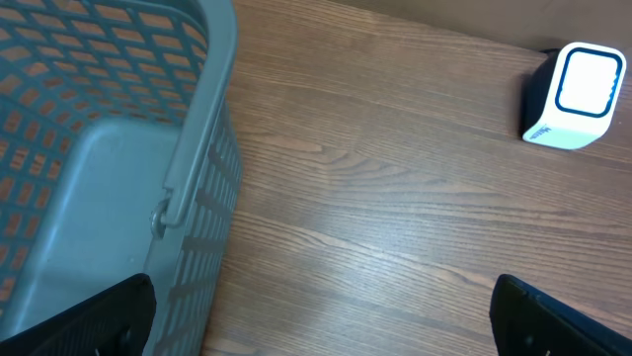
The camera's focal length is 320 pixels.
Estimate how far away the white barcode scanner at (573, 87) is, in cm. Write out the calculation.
True span ≈ 14.0 cm
Edge pixels: (559, 147), (585, 43)
Span in pixels = √((585 - 559)² + (147 - 43)²) = 107 px
Distance = focal length × true span / span in pixels = 320 × 14.0 / 107 = 41.9 cm
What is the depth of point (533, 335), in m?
0.070
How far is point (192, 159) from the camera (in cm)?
17.5
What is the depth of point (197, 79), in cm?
34.2
